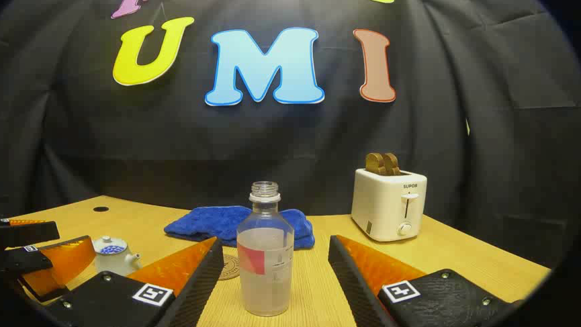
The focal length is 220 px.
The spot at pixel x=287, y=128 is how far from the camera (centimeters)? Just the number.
61.4
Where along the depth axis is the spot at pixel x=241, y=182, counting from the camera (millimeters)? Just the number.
632
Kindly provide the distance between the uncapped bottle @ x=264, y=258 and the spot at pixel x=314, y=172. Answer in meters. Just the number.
0.460
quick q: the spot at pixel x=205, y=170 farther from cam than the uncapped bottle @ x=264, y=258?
Yes.
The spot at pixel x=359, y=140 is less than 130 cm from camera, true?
Yes.
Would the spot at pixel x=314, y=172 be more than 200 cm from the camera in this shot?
No.
